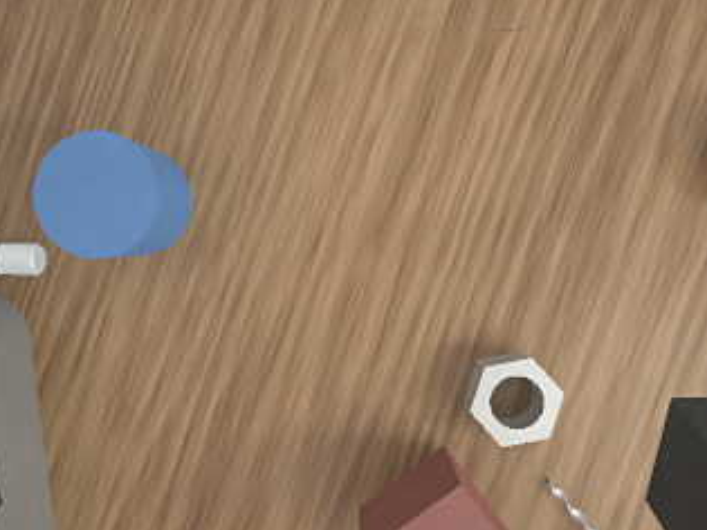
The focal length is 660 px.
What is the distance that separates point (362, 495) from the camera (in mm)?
227

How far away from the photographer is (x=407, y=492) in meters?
0.210

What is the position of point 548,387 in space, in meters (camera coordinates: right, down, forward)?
(0.061, 0.038, 0.212)

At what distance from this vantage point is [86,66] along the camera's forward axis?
221 millimetres

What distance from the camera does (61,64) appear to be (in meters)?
0.221

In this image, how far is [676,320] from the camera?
0.736 feet

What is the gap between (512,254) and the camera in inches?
8.81

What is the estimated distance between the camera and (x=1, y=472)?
0.199m

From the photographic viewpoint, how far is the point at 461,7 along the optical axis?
0.723 ft
